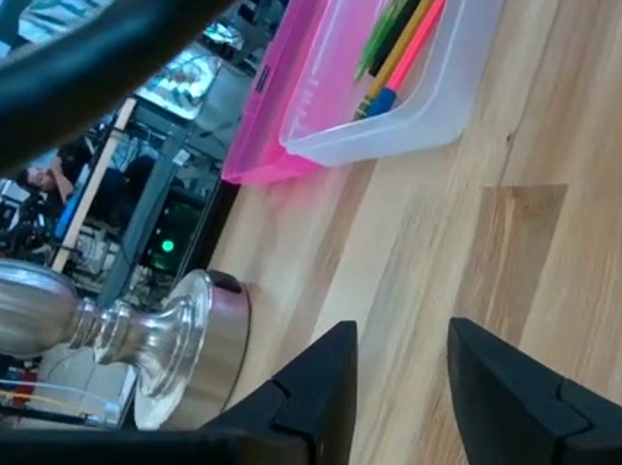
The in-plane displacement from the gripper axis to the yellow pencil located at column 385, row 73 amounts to 0.4cm to the right and 6.4cm up.
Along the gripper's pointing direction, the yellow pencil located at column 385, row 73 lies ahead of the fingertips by 20.8cm.
